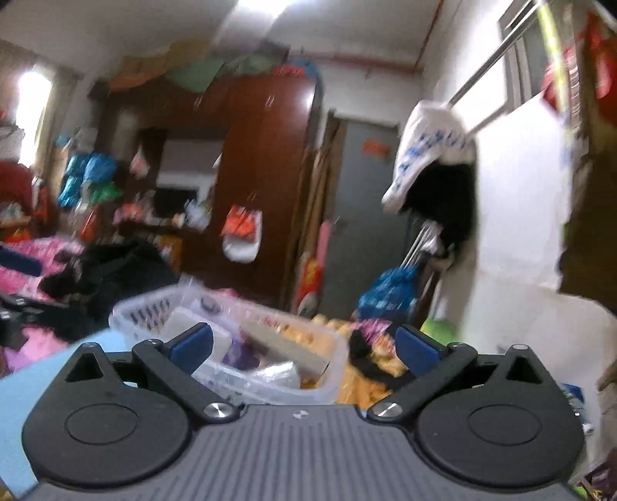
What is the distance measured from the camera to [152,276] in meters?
1.324

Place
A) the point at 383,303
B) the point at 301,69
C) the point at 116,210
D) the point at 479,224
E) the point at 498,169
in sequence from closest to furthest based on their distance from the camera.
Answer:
the point at 498,169, the point at 479,224, the point at 383,303, the point at 301,69, the point at 116,210

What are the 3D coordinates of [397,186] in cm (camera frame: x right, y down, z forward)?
(42.0, -31.6, 122.7)

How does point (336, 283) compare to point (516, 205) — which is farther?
point (336, 283)

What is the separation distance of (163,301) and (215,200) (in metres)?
2.380

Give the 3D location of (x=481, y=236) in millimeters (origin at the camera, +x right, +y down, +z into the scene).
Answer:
(812, -92, 1138)

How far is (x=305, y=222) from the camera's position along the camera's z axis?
2823 mm

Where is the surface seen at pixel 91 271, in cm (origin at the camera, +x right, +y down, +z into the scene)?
(-105.4, 7.6, 114.3)

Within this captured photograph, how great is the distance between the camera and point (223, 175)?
101.36 inches

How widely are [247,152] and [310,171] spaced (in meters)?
0.646

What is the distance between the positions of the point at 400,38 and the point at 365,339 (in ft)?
9.893

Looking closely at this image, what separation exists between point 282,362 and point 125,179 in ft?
10.783

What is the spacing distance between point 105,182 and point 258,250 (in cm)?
194.6

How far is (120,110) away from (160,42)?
1.170 metres

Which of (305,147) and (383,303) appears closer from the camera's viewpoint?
(383,303)

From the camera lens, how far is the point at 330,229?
2.808 meters

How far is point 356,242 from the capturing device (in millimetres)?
2797

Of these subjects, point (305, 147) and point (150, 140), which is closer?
point (305, 147)

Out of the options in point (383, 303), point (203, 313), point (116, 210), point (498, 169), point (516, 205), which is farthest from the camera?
point (116, 210)

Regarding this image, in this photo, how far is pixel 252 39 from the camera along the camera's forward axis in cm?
241.7

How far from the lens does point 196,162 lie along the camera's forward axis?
122.53 inches

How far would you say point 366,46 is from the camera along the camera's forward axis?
8.574 feet

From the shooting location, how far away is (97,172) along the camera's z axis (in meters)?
2.429
